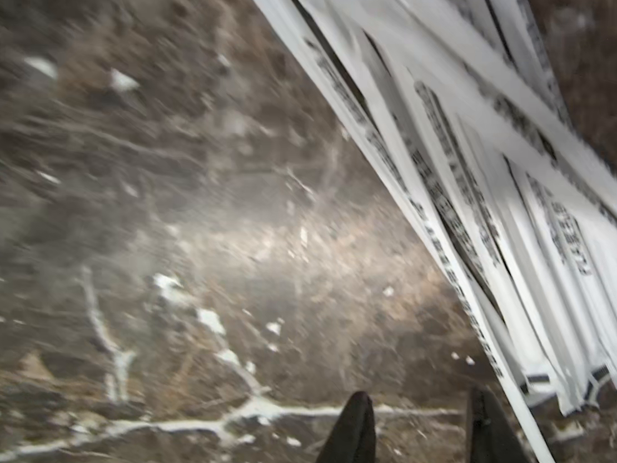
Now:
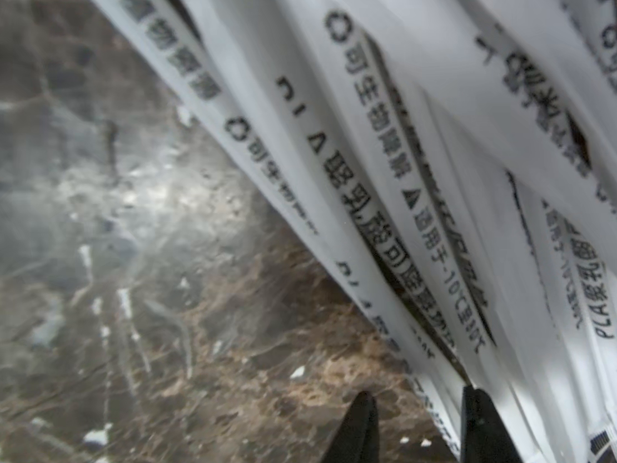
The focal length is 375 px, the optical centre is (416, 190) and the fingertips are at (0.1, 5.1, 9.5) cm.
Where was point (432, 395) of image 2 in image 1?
[477, 314]
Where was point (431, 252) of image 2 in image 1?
[465, 200]
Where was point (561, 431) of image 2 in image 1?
[565, 352]
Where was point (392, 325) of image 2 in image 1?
[450, 261]
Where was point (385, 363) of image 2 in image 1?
[441, 289]
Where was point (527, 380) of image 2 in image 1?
[534, 302]
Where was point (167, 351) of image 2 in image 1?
[319, 269]
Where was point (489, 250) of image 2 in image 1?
[497, 201]
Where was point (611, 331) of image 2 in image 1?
[588, 268]
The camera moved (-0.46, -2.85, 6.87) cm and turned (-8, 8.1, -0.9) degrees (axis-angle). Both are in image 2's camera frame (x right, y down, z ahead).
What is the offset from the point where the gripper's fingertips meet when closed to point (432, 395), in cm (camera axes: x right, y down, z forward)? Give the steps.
Match in image 1: (477, 314)
Lens distortion: small
Without the rotation = (477, 314) rotated by (8, -8.1, 0.9) degrees = (421, 257)
Shift in y = 257 − 395 = -138 px
Pixels from centre = 257 − 190 = 67 px
Depth = (focal length × move down − pixels from centre × move ahead) ÷ shift = (375 × (-2.85) − 67 × 6.87) ÷ (-138) = (-1068.75 − 460.29) ÷ (-138) = -1529.04 ÷ (-138) = 11.1 cm
Right of the camera ≈ 0.5 cm
Down from the camera ≈ 5.6 cm
Offset = (right, down, depth) − fingertips = (0.5, 5.6, 11.1) − (0.1, 5.1, 9.5) = (0.4, 0.5, 1.6) cm
Would closing now pinch that exact spot? maybe
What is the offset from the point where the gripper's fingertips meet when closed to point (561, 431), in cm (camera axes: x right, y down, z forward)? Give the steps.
Match in image 1: (565, 352)
Lens distortion: small
Without the rotation = (565, 352) rotated by (8, -8.1, 0.9) degrees = (499, 289)
Shift in y = 289 − 431 = -142 px
Pixels from centre = 289 − 190 = 99 px
Depth = (focal length × move down − pixels from centre × move ahead) ÷ shift = (375 × (-2.85) − 99 × 6.87) ÷ (-142) = (-1068.75 − 680.13) ÷ (-142) = -1748.88 ÷ (-142) = 12.3 cm
Right of the camera ≈ 4.8 cm
Down from the camera ≈ 7.4 cm
Offset = (right, down, depth) − fingertips = (4.8, 7.4, 12.3) − (0.1, 5.1, 9.5) = (4.7, 2.3, 2.8) cm
Would closing now pinch that exact spot? no
